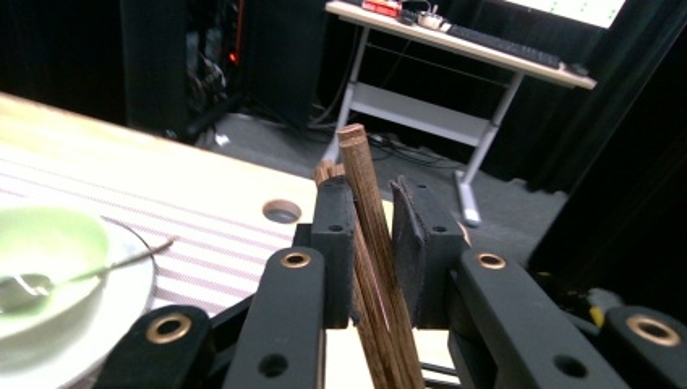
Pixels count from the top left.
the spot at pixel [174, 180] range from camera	0.4 m.
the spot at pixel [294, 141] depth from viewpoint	1.9 m.
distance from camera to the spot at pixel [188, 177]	0.5 m.
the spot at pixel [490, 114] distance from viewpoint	1.9 m.
